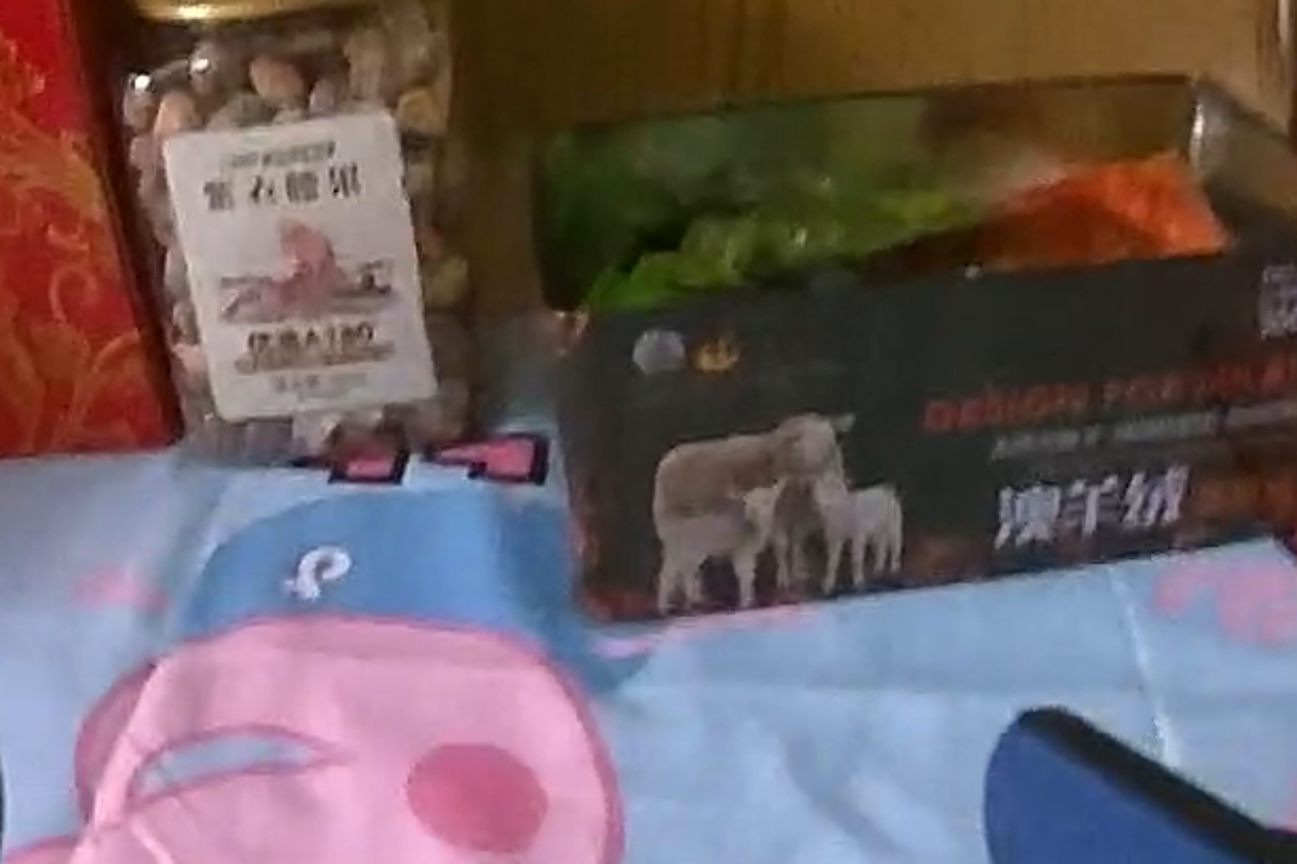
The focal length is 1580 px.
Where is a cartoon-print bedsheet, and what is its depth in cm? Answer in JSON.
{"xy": [374, 858], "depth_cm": 31.3}
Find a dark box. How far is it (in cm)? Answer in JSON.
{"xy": [810, 438], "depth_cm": 34.5}
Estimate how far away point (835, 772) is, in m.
0.319
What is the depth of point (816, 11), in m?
0.518
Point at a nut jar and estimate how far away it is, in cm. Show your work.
Pixel: (292, 153)
Edges: (131, 180), (460, 156)
Span in the image = sqrt((460 - 131)^2 + (180 - 156)^2) = 330 px
Actual span: about 8.9 cm
Distance from the camera = focal length * actual span / span in the image = 1580 * 8.9 / 330 = 42.6 cm
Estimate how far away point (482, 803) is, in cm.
32.4
